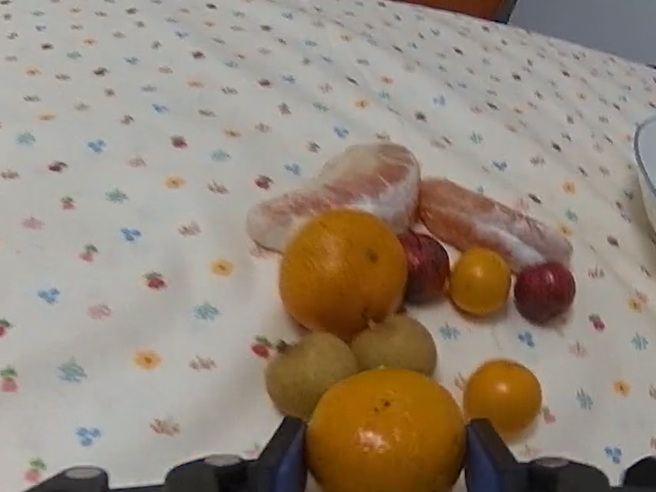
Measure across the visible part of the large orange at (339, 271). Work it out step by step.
Physical size ≈ 4.0 cm
Endpoints: (284, 253), (402, 292)
Size in pixels = √((402 - 284)² + (292 - 253)²) = 124 px
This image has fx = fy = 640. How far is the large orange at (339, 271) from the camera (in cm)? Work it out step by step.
Distance = focal length × physical size / size in pixels = 640 × 4.0 / 124 = 20.6 cm
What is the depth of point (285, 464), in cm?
12.3
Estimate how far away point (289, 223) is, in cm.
23.6
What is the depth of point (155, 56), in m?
0.32
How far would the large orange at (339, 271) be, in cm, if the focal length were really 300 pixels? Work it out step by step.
Distance = focal length × physical size / size in pixels = 300 × 4.0 / 124 = 9.7 cm
